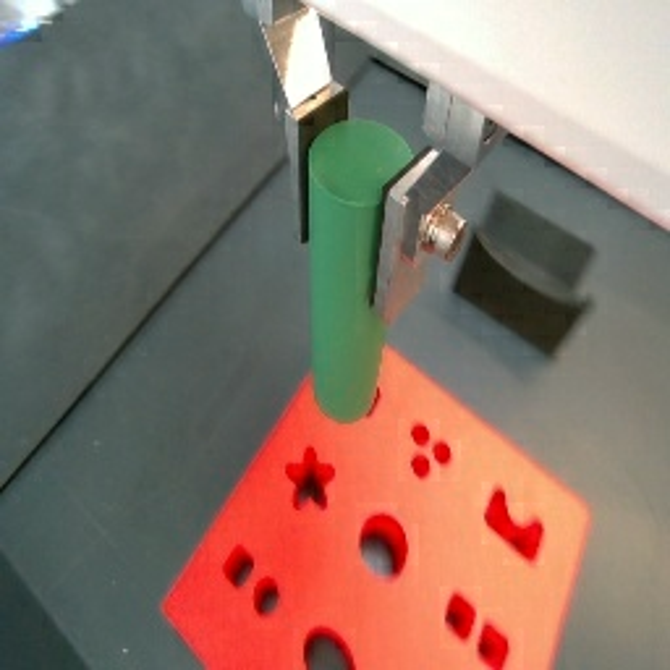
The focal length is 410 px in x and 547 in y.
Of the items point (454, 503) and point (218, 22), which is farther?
point (218, 22)

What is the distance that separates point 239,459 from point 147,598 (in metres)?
0.107

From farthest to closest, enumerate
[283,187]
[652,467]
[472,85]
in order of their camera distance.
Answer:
[283,187] → [652,467] → [472,85]

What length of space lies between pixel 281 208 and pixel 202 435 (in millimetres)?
230

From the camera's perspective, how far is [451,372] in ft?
1.356

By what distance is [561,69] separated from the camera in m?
0.063

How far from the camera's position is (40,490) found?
0.351 m

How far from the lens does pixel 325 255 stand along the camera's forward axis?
136 millimetres

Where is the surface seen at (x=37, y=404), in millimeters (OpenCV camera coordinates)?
(-258, 44, 361)

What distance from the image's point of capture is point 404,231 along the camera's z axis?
0.113 metres

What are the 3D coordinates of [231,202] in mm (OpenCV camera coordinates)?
(-112, -119, 482)

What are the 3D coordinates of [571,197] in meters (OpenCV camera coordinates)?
(0.318, -0.137, 0.528)

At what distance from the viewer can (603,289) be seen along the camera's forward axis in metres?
0.465

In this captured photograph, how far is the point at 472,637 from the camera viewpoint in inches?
10.77

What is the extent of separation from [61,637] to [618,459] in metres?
0.487

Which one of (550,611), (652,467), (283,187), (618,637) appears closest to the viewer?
(550,611)

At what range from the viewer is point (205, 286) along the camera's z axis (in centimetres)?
44.8

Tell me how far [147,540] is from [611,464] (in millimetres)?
418

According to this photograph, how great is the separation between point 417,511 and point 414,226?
0.233 meters

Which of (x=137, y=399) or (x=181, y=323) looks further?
(x=181, y=323)

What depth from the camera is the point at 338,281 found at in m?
0.140

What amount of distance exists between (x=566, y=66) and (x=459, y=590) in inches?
11.11
